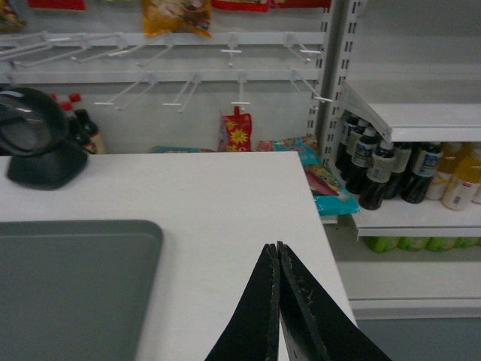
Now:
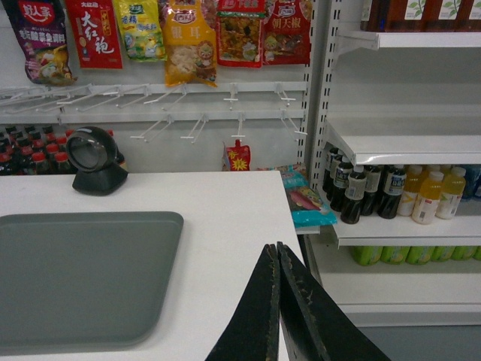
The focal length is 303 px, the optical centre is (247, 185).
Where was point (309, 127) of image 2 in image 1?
[323, 91]
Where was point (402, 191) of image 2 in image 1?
[435, 172]
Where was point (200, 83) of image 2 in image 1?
[189, 32]
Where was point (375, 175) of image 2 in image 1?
[405, 152]
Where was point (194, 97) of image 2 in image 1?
[182, 51]
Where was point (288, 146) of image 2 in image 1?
[297, 114]
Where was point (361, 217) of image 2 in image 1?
[383, 202]
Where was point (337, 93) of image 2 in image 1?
[361, 48]
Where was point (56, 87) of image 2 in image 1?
[1, 35]
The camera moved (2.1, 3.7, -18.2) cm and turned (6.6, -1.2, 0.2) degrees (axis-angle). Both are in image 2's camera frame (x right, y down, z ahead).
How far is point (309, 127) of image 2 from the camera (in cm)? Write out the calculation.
In image 1: (323, 91)
Lens distortion: small
Without the rotation = (323, 91) rotated by (-6.6, 1.2, -0.2) degrees = (327, 127)
Parallax in x = 327 − 309 = 18 px
Pixels from centre = 327 − 247 = 80 px
Depth = (focal length × move right − pixels from centre × move ahead) ÷ parallax = (303 × 2.1 − 80 × (-18.2)) ÷ 18 = (636.3 − (-1456)) ÷ 18 = 2092.3 ÷ 18 = 116.2 cm
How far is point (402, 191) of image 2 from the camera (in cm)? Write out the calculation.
In image 1: (435, 172)
Lens distortion: small
Without the rotation = (435, 172) rotated by (-6.6, 1.2, -0.2) degrees = (444, 206)
Parallax in x = 444 − 402 = 42 px
Pixels from centre = 444 − 247 = 197 px
Depth = (focal length × move right − pixels from centre × move ahead) ÷ parallax = (303 × 2.1 − 197 × (-18.2)) ÷ 42 = (636.3 − (-3585.4)) ÷ 42 = 4221.7 ÷ 42 = 100.5 cm
